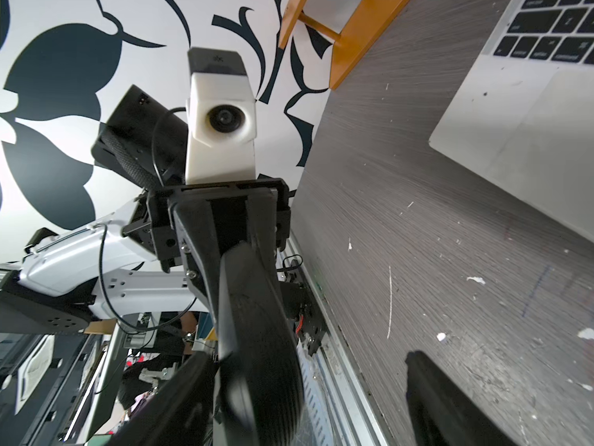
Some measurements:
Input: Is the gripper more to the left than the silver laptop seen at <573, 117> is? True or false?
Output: True
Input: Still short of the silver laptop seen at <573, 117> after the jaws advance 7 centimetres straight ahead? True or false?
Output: True
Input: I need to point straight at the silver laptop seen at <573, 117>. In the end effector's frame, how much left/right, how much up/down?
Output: Right by 18.4 centimetres, up by 6.1 centimetres
